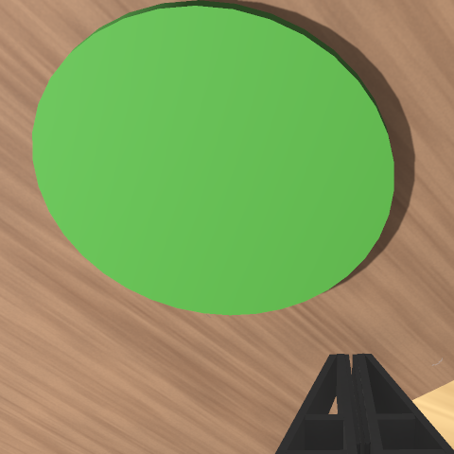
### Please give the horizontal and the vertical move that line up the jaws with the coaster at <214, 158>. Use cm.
3.2 cm to the left, 4.3 cm up

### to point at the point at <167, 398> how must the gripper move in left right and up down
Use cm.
5.9 cm to the left, 5.1 cm down

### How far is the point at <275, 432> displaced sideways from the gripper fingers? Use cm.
2.1 cm to the left

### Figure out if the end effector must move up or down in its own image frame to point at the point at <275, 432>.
down

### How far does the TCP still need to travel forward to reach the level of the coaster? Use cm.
approx. 3.0 cm

